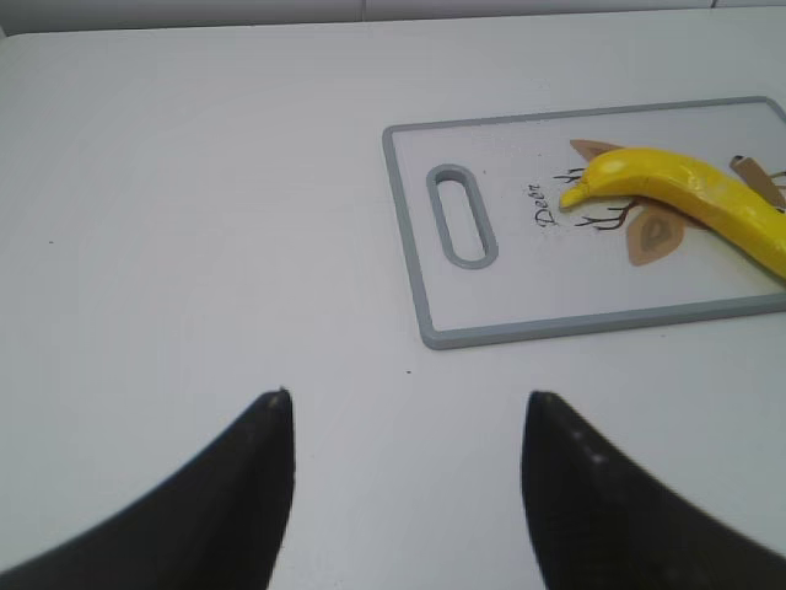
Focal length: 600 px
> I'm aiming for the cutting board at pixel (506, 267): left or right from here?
Right
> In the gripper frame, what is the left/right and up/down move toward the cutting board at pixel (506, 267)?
Right: 0.075 m / down: 0.073 m
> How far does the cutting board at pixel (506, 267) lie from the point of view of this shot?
Roughly 0.434 m
